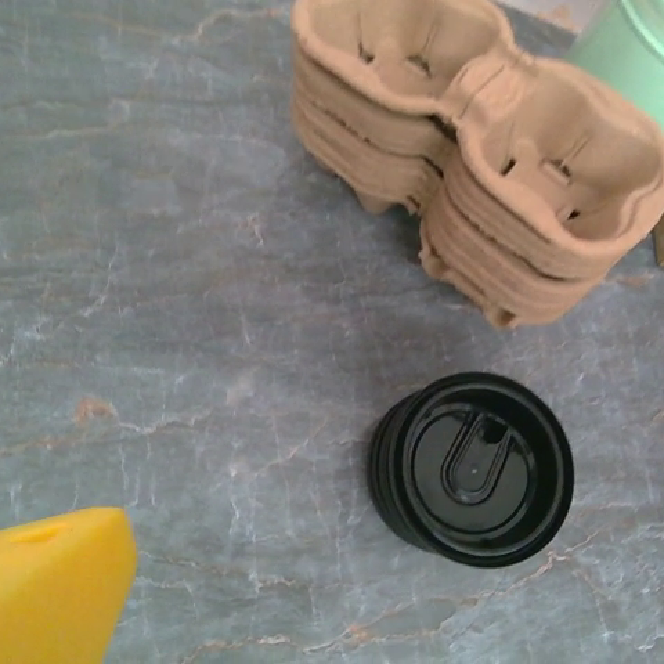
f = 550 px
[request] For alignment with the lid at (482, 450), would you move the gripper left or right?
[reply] right
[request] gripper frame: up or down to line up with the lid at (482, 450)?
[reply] down
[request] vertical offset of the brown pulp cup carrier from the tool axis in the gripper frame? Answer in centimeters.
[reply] up by 1.9 centimetres
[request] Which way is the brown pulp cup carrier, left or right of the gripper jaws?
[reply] right
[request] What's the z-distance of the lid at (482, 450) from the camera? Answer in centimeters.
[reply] 27.1 centimetres
